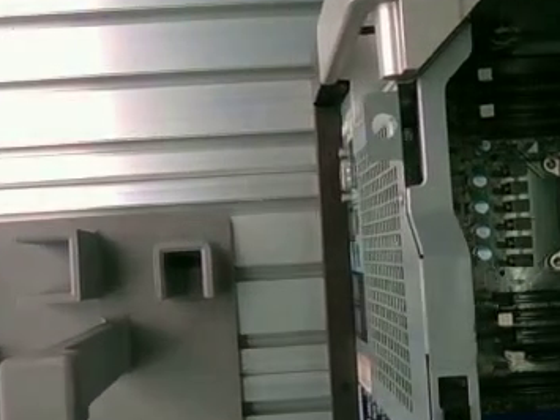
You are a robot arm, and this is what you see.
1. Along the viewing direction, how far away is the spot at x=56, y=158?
Somewhere near 37.3 centimeters.
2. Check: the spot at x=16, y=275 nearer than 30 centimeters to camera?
No
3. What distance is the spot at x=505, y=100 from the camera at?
About 36.1 centimeters.
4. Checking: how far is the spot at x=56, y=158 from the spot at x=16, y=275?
Just about 7.3 centimeters.
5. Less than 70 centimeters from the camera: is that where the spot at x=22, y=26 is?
Yes
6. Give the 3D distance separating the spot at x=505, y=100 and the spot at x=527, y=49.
~3.2 centimeters
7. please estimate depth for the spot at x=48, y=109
That's 37.4 centimeters.
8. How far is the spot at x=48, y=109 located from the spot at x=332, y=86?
roughly 17.3 centimeters
